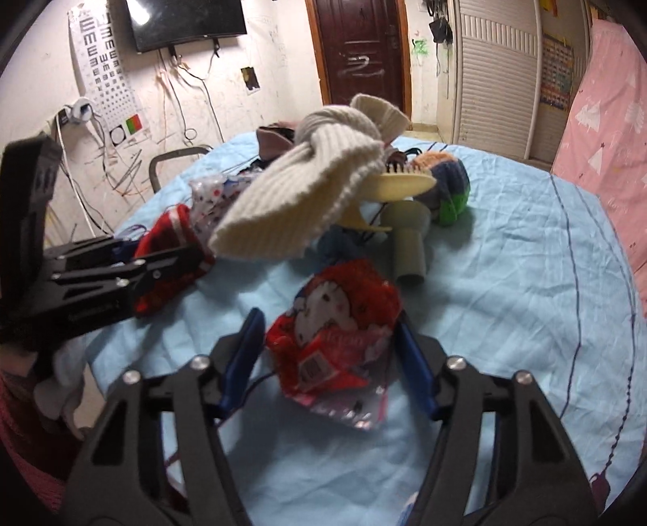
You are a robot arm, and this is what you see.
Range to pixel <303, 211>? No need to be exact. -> About 82 mm
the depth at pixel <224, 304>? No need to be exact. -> About 146 mm
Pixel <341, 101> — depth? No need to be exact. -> About 2257 mm
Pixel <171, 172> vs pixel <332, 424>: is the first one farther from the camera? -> Yes
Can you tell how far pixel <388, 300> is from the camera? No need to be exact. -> About 98 mm
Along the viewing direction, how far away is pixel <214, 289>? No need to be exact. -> About 155 mm
